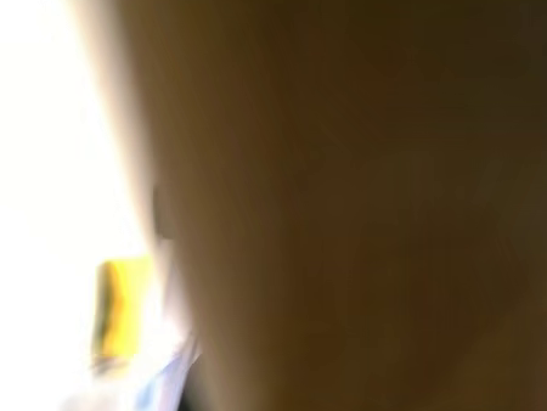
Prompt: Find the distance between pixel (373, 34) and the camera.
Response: ~4.7 cm

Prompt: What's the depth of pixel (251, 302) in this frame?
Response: ~5.6 cm

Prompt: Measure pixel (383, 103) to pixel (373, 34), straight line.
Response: ~0.7 cm

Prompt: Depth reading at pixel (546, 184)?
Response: ~4.9 cm

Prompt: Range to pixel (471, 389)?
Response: ~5.4 cm

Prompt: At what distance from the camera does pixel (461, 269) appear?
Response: ~5.2 cm

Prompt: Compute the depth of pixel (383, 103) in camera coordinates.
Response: ~4.9 cm

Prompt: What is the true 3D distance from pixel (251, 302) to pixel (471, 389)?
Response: ~2.8 cm

